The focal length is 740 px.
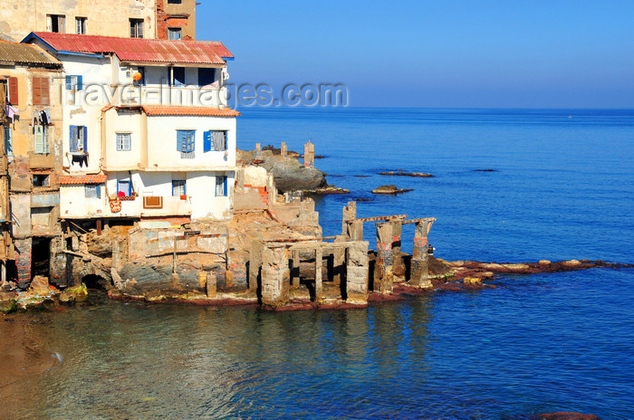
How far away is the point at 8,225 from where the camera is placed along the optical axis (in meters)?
46.8

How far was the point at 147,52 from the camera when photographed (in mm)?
51219

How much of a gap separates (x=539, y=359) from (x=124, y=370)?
22.5 metres

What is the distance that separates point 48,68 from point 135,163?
328 inches

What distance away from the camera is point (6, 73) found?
46.9m

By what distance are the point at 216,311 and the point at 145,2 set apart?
25.5m

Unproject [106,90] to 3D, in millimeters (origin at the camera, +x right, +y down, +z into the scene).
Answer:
(-14559, -8297, 50875)

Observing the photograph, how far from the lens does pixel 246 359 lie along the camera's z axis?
131 ft

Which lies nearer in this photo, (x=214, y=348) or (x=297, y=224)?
(x=214, y=348)

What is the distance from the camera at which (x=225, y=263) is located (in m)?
48.5

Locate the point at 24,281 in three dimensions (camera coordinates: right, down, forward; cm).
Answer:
(-1871, 454, 4700)

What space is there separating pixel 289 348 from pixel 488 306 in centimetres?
1567

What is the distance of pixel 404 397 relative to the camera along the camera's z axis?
117ft

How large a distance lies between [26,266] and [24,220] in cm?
298

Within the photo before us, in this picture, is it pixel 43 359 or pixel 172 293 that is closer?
pixel 43 359

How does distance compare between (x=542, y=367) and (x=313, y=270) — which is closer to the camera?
(x=542, y=367)

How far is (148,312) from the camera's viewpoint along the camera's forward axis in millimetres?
45438

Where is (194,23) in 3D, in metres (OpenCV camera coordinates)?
(-9.91, -15.03, 59.41)

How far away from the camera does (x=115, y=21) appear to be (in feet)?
182

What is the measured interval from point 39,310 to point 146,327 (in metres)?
7.14

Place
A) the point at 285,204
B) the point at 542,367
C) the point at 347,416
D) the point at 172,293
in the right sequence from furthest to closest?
the point at 285,204 > the point at 172,293 > the point at 542,367 > the point at 347,416

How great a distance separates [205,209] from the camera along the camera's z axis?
52500 millimetres

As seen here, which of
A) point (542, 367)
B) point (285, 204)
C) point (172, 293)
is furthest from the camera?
point (285, 204)
